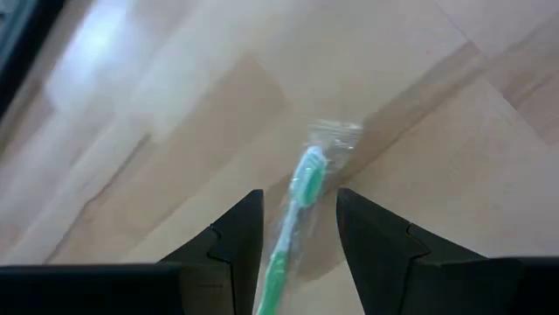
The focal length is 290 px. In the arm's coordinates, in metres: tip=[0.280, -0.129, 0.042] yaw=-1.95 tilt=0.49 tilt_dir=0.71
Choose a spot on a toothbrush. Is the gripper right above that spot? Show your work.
Toothbrush: at (309, 174)
Spot straight below the gripper: (337, 177)
Offset right in the image ≈ -0.014 m
Offset up in the image ≈ 0.002 m
Image right, in the arm's axes = (cos(yaw), sin(yaw)) = (cos(-1.95), sin(-1.95)) = (-0.370, -0.929)
Image up, in the arm's axes = (-sin(yaw), cos(yaw)) = (0.929, -0.370)
Move = offset right · image right + offset up · image up = -0.014 · (-0.370, -0.929) + 0.002 · (0.929, -0.370) = (0.007, 0.012) m
New position = tip + move = (0.280, -0.129) + (0.007, 0.012) = (0.287, -0.117) m
Length of the move = √(0.007² + 0.012²) = 0.014 m
Lined up (within 0.02 m)? 0.014 < 0.02, so yes
